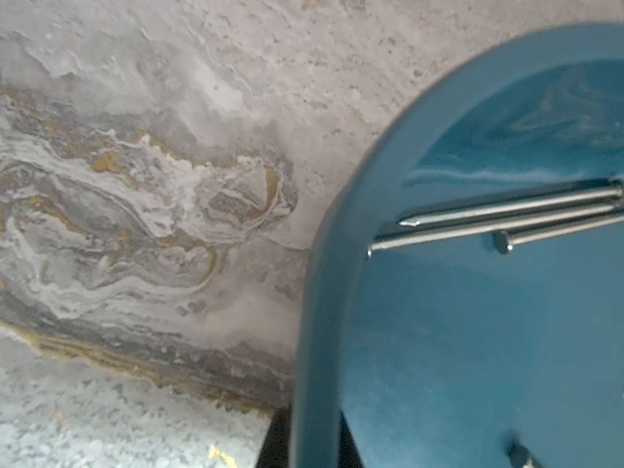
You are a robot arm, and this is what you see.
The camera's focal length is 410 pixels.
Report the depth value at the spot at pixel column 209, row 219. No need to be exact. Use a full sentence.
The distance between the lens and the spot at pixel column 209, row 219 is 0.11 m.
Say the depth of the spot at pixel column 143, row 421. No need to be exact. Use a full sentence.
The spot at pixel column 143, row 421 sits 0.12 m from the camera.
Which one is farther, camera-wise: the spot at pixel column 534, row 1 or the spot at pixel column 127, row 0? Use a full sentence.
Between the spot at pixel column 534, row 1 and the spot at pixel column 127, row 0, the object deeper in the scene is the spot at pixel column 534, row 1.
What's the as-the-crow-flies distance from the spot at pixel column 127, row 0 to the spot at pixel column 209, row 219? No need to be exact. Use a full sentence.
The spot at pixel column 127, row 0 and the spot at pixel column 209, row 219 are 0.06 m apart.
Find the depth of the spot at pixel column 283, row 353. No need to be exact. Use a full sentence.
The image puts the spot at pixel column 283, row 353 at a depth of 0.12 m.
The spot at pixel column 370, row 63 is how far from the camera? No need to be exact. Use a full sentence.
Looking through the camera, the spot at pixel column 370, row 63 is about 0.12 m away.
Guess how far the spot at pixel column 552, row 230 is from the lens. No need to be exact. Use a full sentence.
The estimated depth of the spot at pixel column 552, row 230 from the camera is 0.13 m.
